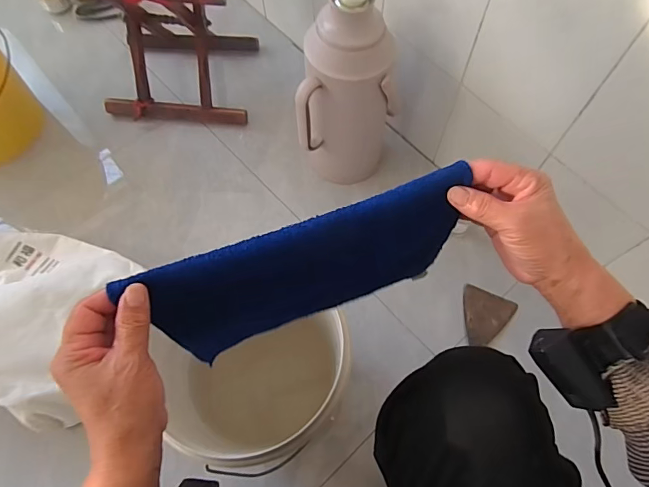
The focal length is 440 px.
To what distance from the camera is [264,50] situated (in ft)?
3.727

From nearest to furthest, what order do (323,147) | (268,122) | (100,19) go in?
1. (323,147)
2. (268,122)
3. (100,19)

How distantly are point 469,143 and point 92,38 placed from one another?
3.168 feet

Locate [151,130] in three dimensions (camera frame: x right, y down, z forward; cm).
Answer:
(-38.0, -24.8, 101.4)

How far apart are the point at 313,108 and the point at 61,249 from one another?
1.783 feet

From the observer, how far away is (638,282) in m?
0.716

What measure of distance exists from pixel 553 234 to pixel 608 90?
1.269 ft

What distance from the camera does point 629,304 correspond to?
31.6cm

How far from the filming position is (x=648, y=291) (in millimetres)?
709

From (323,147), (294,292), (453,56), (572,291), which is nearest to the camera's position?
(572,291)

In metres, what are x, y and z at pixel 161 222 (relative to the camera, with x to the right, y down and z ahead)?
(-0.331, -0.043, 0.929)

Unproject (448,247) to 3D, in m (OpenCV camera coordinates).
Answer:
(0.250, 0.009, 0.861)

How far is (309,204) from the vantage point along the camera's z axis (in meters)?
0.943

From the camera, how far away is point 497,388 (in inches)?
14.51

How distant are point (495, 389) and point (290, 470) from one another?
19.40 inches

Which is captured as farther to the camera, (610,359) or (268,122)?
(268,122)

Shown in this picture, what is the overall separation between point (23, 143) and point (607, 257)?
3.807ft

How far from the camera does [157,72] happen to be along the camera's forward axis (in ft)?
3.668

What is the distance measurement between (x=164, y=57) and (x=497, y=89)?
80.4 cm

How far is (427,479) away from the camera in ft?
1.251

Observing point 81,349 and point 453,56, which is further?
point 453,56

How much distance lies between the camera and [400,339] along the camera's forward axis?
0.819m

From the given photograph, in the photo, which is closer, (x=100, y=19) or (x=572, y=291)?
(x=572, y=291)
